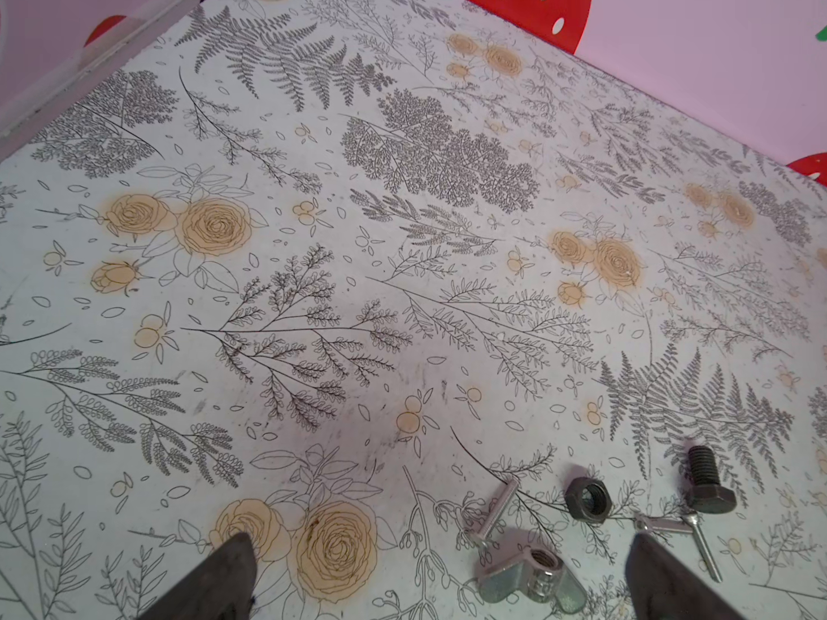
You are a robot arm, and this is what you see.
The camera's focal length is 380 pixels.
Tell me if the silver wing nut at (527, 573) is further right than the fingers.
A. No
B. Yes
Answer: B
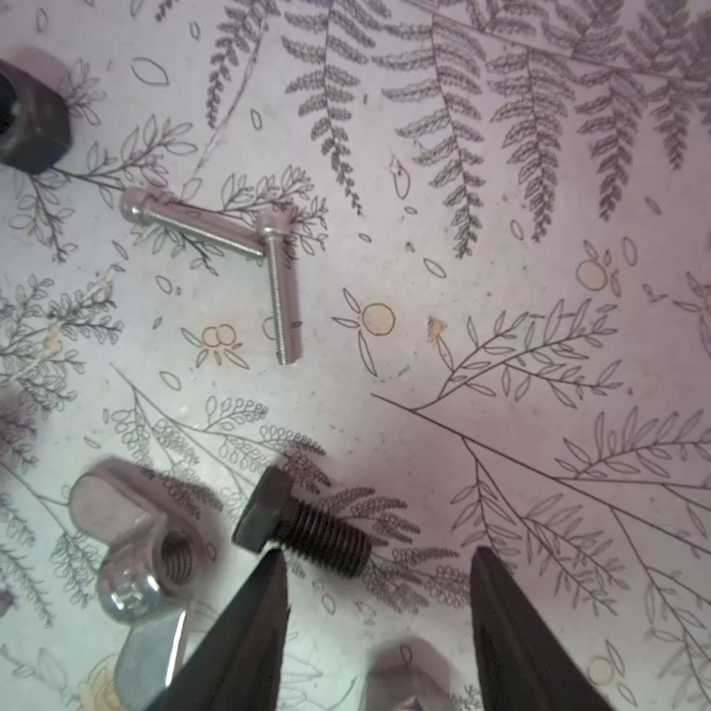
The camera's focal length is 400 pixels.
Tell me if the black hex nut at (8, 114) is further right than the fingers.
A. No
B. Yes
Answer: A
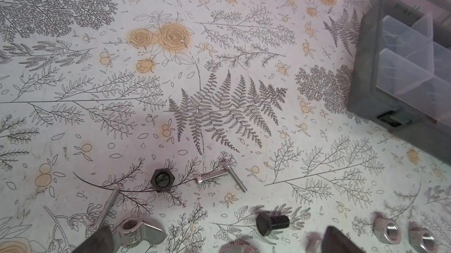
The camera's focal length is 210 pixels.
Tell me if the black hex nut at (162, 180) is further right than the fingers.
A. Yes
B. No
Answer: B
